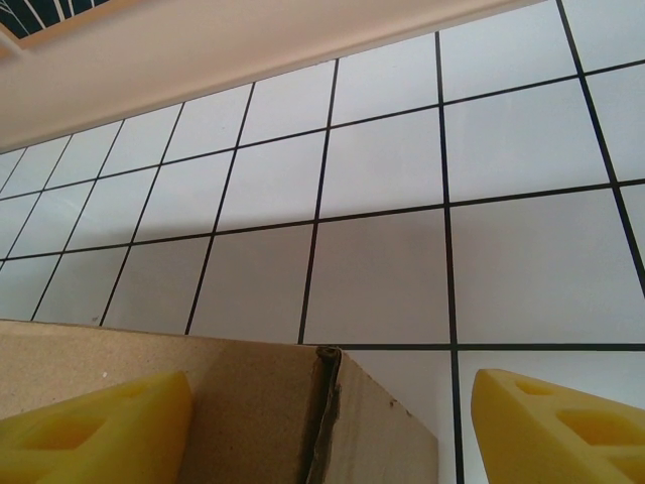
Query: Camera distance of the spot at pixel (69, 51), in centimeters? A rough figure will do.
Result: 49 centimeters
Query: Compute the depth of the spot at pixel (108, 271) in camera coordinates. Report lengths in centimeters. A rough figure will do.
Result: 38 centimeters
Query: How far does the camera sit from the spot at pixel (280, 439), in centimeters? A rough figure will do.
Result: 8 centimeters
Query: What's farther from the viewpoint: the spot at pixel (286, 348) or the spot at pixel (33, 178)?
Result: The spot at pixel (33, 178)
Query: How far away does the spot at pixel (491, 85) sit from the point where this was shot, in centimeters? A rough figure will do.
Result: 32 centimeters
